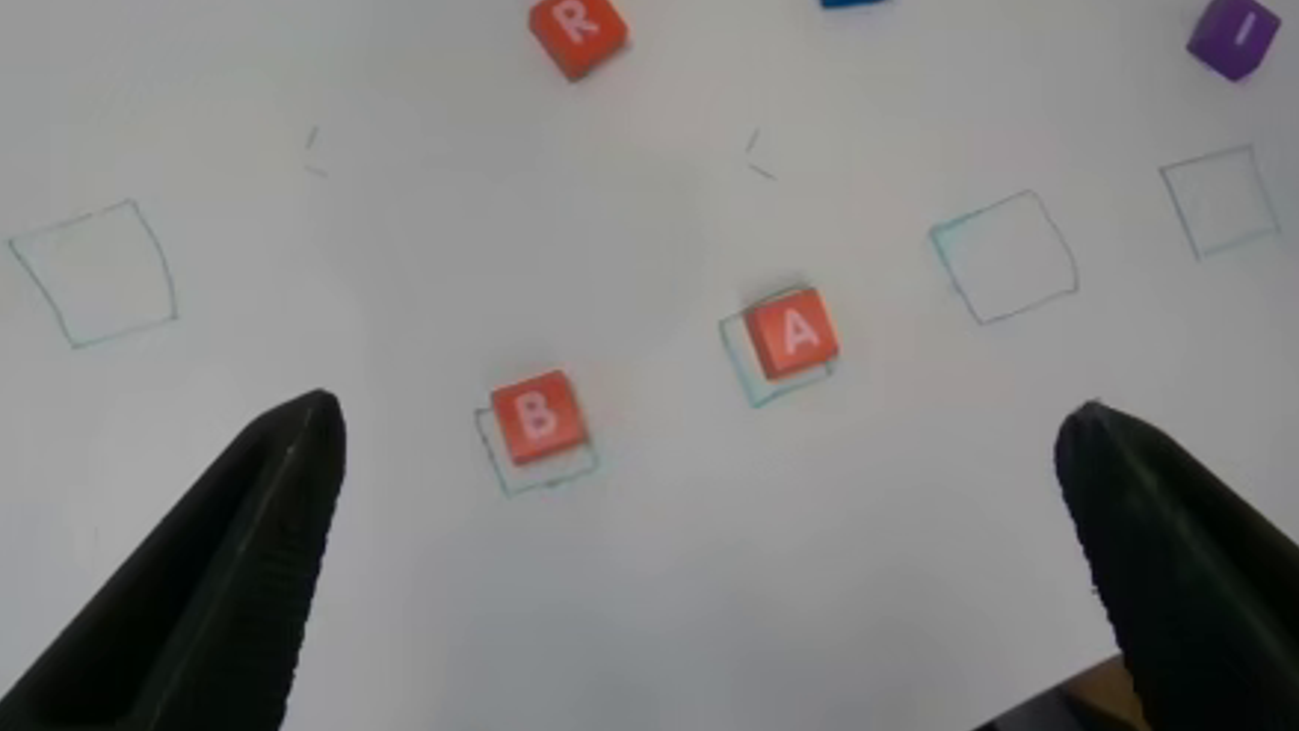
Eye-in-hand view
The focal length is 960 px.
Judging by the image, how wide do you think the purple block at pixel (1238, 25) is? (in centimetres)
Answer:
3.4 centimetres
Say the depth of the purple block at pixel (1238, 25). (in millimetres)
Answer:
440 millimetres
